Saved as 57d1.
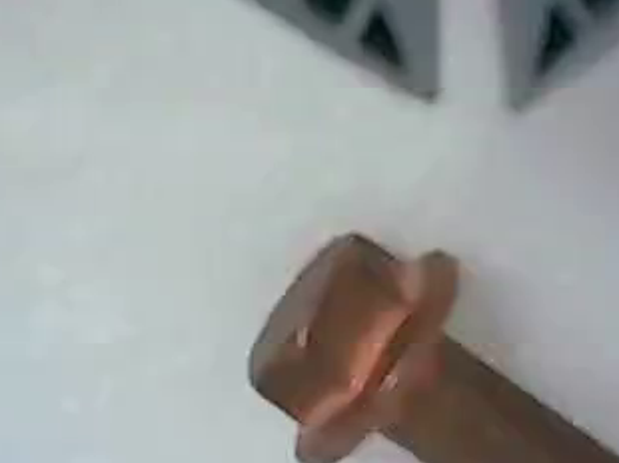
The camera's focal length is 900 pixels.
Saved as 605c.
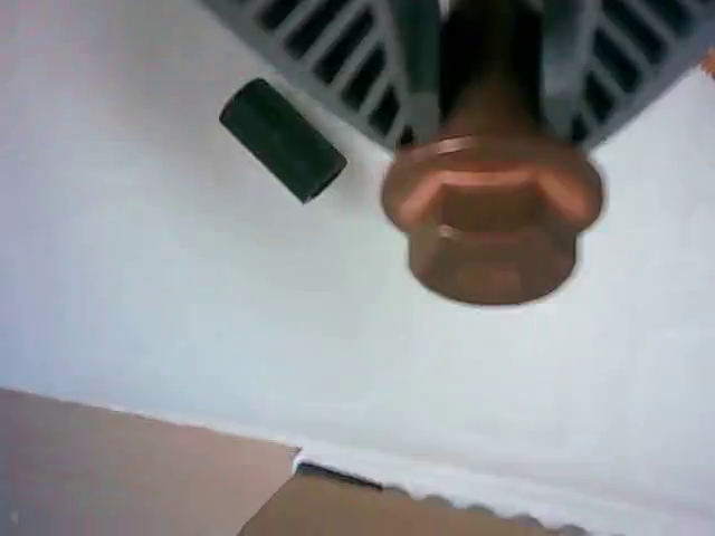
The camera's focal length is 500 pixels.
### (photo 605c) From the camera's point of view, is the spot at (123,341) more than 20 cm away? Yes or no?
Yes.

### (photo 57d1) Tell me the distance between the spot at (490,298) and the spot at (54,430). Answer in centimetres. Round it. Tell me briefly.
A string stretched from the spot at (490,298) to the spot at (54,430) would measure 8 cm.

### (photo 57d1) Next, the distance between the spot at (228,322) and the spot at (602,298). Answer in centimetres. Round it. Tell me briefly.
Taking depth into account, the spot at (228,322) and the spot at (602,298) are 7 cm apart.

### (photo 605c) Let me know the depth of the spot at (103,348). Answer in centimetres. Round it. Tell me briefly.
The range from the camera to the spot at (103,348) is 25 cm.

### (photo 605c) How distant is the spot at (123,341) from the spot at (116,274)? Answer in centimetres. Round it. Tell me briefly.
Straight-line distance, the spot at (116,274) to the spot at (123,341): 4 cm.

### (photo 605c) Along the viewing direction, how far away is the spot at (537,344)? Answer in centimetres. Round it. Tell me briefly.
The spot at (537,344) is at a depth of 32 cm.

